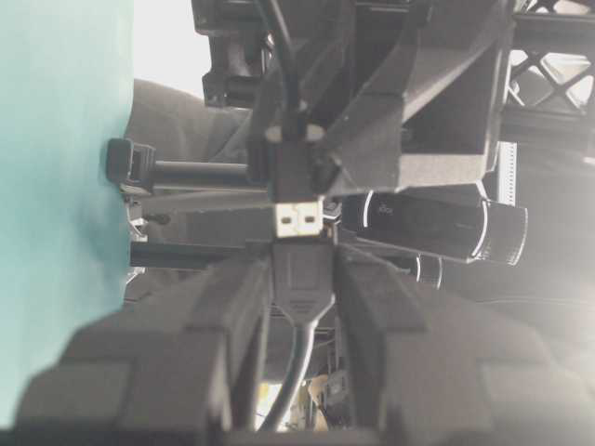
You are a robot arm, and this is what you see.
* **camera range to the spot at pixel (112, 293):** 18.6 inches.
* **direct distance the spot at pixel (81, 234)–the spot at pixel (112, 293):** 3.0 inches.
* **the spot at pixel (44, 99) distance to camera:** 14.0 inches.
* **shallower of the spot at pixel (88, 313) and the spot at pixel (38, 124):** The spot at pixel (38, 124).
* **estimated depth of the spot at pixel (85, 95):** 16.1 inches.
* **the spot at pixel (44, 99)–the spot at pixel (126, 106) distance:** 5.3 inches.
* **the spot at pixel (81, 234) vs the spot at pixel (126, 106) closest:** The spot at pixel (81, 234).
